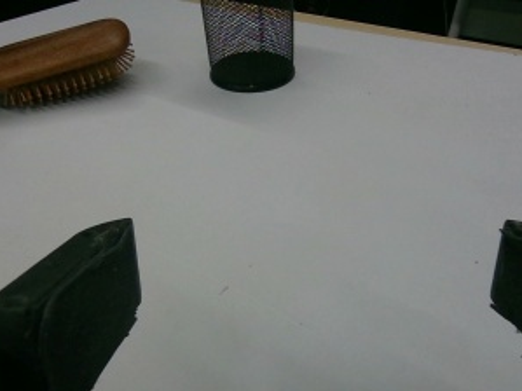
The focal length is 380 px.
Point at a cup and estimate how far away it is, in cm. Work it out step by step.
Location: (248, 42)
Opposite edges: (206, 46), (292, 46)
Apparent size = 292 - 206 = 86 px
Actual size ≈ 7.6 cm
Depth = focal length · actual size / apparent size = 380 · 7.6 / 86 = 33.6 cm
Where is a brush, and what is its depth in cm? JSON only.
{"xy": [56, 53], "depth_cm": 31.9}
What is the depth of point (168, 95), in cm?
34.4
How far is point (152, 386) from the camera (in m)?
0.15
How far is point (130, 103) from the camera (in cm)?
33.4
